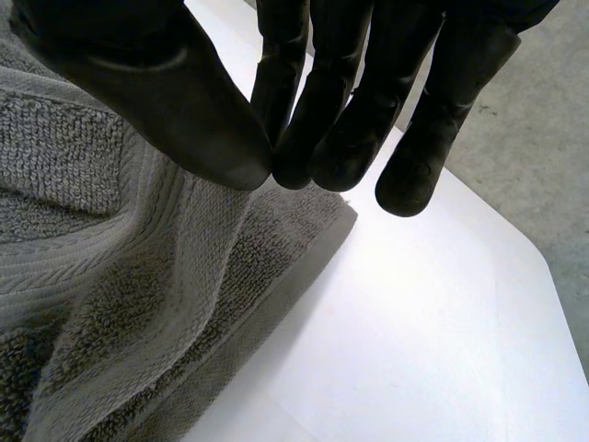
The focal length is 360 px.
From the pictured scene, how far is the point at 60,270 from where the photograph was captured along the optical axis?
0.148 m

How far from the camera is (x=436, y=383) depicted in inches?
9.33

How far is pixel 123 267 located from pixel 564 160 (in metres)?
0.632

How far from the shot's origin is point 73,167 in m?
0.170

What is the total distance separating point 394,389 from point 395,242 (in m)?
0.144

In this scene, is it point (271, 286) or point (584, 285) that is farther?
point (584, 285)

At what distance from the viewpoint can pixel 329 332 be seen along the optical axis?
214 mm

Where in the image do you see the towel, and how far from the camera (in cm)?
(110,277), 15.2 cm

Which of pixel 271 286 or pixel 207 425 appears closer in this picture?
pixel 207 425

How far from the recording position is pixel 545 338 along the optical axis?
1.235 ft

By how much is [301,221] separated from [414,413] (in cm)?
13.9

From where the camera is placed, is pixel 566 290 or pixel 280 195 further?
pixel 566 290

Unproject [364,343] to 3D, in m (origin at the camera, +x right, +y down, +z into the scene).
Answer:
(0.046, 0.078, 0.224)

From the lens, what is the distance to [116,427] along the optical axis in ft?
0.419

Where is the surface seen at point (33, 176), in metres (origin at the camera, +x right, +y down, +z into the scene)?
(-0.117, -0.019, 0.163)

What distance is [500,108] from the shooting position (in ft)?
1.805

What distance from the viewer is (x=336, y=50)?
130 millimetres

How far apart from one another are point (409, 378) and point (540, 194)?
49.7 centimetres
